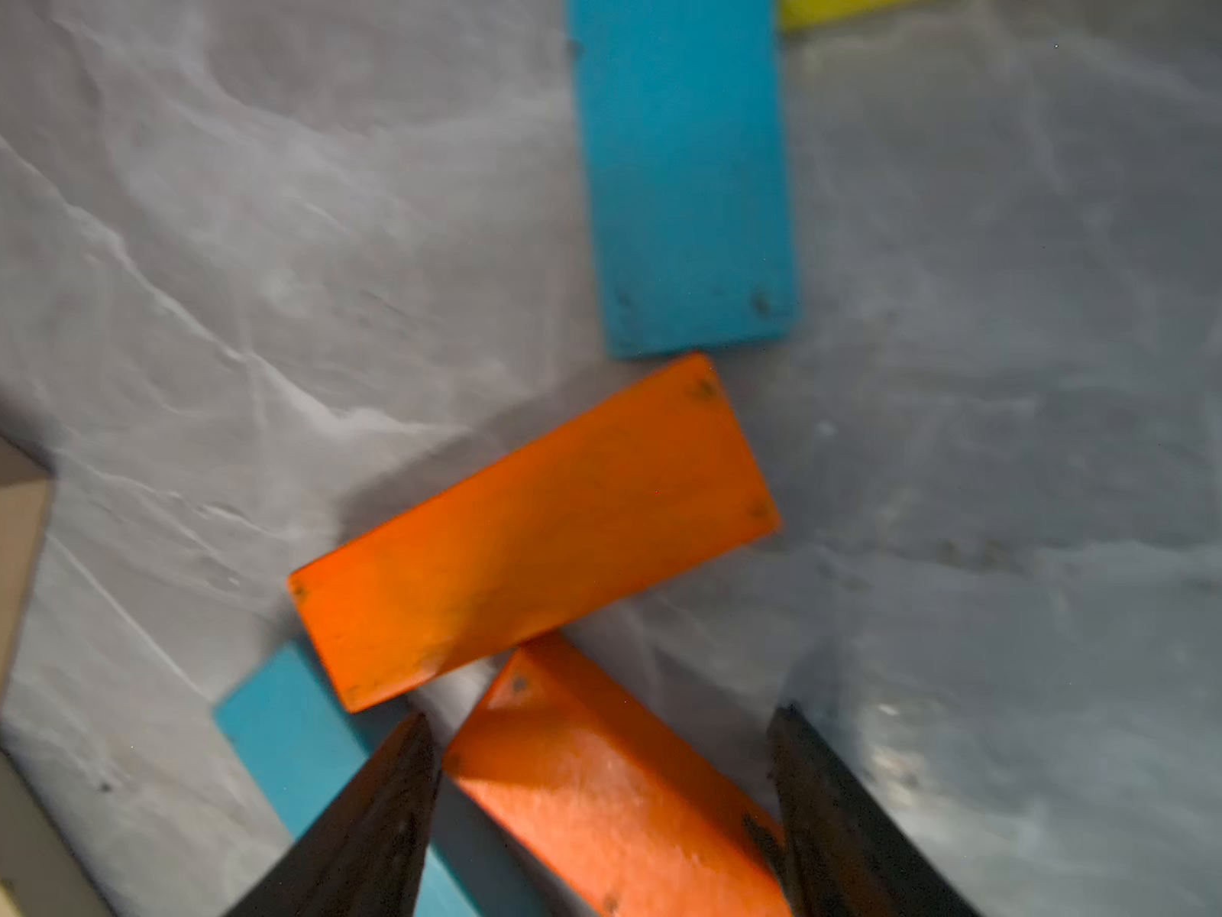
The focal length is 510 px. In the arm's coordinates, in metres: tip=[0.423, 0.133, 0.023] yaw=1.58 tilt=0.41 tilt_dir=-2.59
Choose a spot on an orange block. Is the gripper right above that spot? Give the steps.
Orange block: at (599, 793)
Where the gripper would land: (606, 741)
Offset right in the picture ≈ 0.001 m
Offset up in the picture ≈ -0.004 m
Picture right, in the arm's axes = (cos(yaw), sin(yaw)) = (cos(1.58), sin(1.58)) = (-0.009, 1.000)
Picture up, in the arm's axes = (-sin(yaw), cos(yaw)) = (-1.000, -0.009)
Move = offset right × picture right + offset up × picture up = 0.001 × (-0.009, 1.000) + (-0.004) × (-1.000, -0.009) = (0.004, 0.001) m
Goal = tip + move = (0.423, 0.133) + (0.004, 0.001) = (0.427, 0.134) m
Distance to move = √(0.004² + 0.001²) = 0.004 m
Lined up (within 0.02 m)? 0.004 < 0.02, so yes
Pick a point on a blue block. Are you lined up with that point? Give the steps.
Blue block: at (282, 730)
Where the gripper would land: (606, 741)
Offset right in the picture ≈ -0.068 m
Offset up in the picture ≈ -0.006 m, after correcting for the viewing angle (in raw pixels, the point is above the landing spot)
Picture right, in the arm's axes = (cos(yaw), sin(yaw)) = (cos(1.58), sin(1.58)) = (-0.009, 1.000)
Picture up, in the arm's axes = (-sin(yaw), cos(yaw)) = (-1.000, -0.009)
Move = offset right × picture right + offset up × picture up = -0.068 × (-0.009, 1.000) + (-0.006) × (-1.000, -0.009) = (0.007, -0.068) m
Goal = tip + move = (0.423, 0.133) + (0.007, -0.068) = (0.430, 0.065) m
Distance to move = √(0.007² + (-0.068)²) = 0.068 m
Lined up (within 0.02 m)? 0.068 ≥ 0.02, so no
